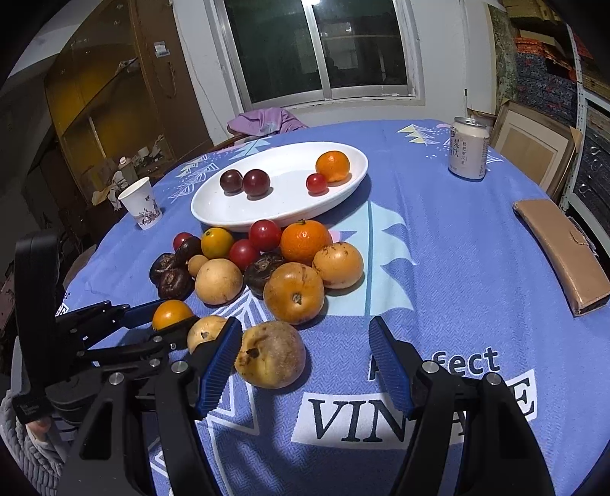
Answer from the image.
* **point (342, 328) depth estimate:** 17 centimeters
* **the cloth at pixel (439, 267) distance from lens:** 18 centimeters
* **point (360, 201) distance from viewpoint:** 28 centimeters
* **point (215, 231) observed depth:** 23 centimeters
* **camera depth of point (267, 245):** 21 centimeters
